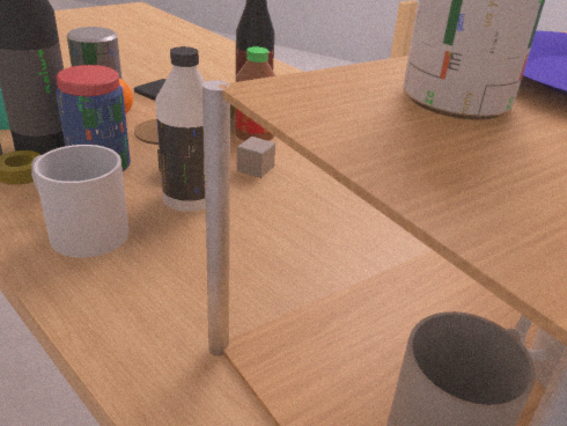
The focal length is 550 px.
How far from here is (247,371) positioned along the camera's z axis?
1.526ft

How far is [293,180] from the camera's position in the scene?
0.751 m

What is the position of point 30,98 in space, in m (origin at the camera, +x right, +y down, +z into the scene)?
(-0.310, -0.140, 0.699)

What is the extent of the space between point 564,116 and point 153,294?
1.296 ft

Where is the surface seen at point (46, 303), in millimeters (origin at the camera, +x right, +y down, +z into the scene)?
(-220, 85, 529)

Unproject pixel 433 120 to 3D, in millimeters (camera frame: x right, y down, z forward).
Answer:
(93, -57, 334)

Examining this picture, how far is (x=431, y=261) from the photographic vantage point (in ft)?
1.986

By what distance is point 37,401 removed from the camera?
127.0 centimetres

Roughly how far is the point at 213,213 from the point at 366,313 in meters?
0.207

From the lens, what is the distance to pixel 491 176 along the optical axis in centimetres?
27.7

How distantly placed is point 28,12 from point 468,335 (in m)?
0.592

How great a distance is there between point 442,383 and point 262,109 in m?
0.265

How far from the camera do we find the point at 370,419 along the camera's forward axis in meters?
0.430

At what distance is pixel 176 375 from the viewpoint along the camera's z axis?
0.465m

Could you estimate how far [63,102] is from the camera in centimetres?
66.6

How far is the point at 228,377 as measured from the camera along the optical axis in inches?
18.32
